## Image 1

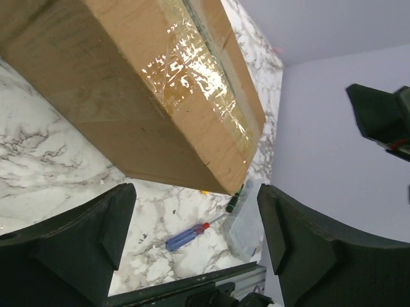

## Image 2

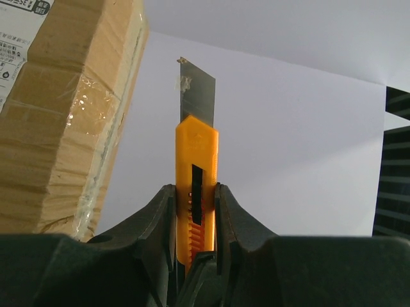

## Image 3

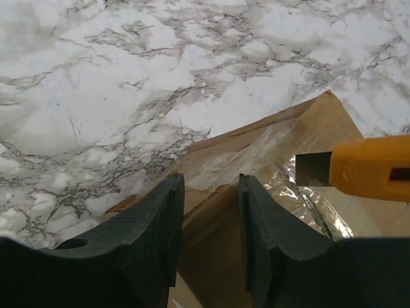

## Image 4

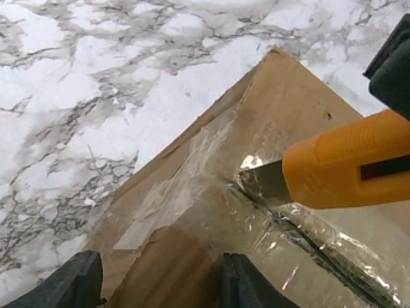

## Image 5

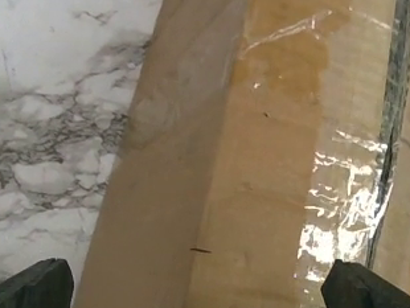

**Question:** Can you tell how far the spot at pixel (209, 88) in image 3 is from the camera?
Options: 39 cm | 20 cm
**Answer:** 39 cm

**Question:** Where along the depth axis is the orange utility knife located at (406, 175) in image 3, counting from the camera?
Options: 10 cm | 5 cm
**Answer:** 10 cm

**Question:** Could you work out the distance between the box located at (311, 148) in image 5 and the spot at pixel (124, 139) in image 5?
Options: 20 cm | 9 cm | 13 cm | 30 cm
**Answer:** 20 cm

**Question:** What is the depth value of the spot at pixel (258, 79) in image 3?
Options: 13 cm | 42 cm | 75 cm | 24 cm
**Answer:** 42 cm

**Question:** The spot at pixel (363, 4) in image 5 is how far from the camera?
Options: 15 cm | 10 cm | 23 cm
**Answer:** 23 cm

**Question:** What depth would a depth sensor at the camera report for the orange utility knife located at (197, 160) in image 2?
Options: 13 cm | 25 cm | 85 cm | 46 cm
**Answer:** 13 cm

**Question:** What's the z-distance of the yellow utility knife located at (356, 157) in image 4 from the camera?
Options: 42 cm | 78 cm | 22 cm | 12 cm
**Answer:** 12 cm

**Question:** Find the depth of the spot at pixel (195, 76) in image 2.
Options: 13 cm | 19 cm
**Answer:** 13 cm

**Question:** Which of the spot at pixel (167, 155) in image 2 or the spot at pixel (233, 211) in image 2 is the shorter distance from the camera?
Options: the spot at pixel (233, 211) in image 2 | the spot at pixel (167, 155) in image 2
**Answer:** the spot at pixel (233, 211) in image 2

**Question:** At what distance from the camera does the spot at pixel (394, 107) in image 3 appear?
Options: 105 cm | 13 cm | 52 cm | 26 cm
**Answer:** 52 cm

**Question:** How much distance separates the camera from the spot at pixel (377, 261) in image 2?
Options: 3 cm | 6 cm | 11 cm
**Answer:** 3 cm

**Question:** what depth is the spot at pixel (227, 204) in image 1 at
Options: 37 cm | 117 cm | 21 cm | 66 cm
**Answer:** 66 cm

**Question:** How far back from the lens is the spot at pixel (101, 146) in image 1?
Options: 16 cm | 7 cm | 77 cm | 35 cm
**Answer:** 35 cm

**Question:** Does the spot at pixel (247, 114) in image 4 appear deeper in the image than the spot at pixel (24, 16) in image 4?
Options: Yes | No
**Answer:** No

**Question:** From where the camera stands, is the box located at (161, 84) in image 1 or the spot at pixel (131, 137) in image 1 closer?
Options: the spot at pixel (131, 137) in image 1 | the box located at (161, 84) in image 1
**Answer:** the box located at (161, 84) in image 1

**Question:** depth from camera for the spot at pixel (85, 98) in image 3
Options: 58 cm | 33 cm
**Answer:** 33 cm

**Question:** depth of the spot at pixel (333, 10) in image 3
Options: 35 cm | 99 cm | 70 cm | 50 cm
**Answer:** 50 cm

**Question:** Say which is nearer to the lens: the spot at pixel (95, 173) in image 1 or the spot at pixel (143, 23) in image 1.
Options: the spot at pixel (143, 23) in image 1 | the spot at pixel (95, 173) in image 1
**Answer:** the spot at pixel (143, 23) in image 1

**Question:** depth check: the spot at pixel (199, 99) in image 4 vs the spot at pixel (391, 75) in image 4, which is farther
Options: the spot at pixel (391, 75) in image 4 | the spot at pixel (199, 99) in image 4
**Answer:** the spot at pixel (199, 99) in image 4

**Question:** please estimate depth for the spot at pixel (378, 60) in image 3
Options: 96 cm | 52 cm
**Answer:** 52 cm

